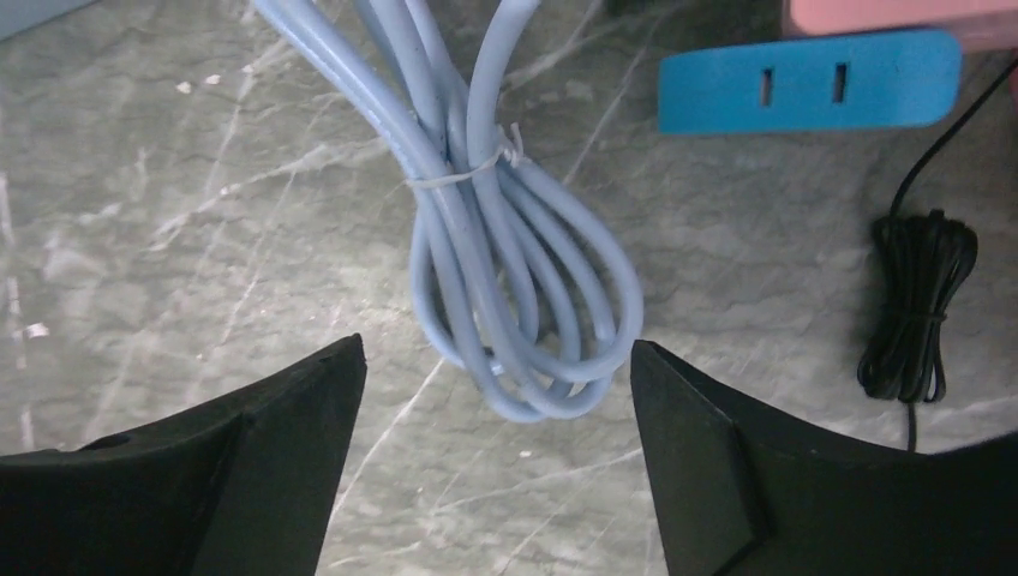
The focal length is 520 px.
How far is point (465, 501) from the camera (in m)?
0.22
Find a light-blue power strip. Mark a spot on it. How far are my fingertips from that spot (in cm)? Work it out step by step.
Where the fingertips would meet: at (498, 351), depth ≈ 14.9 cm
Light-blue power strip: at (863, 81), depth ≈ 9.6 cm
Ahead = object depth − fingertip depth = 9.6 − 14.9 = -5.3 cm
Right of the fingertips ≈ 7.0 cm
Down from the fingertips ≈ -5.7 cm
Distance = √(ahead² + right² + down²) = √((-5.3)² + 7.0² + (-5.7)²) = 10.5 cm
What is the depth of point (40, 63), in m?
0.17
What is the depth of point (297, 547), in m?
0.11
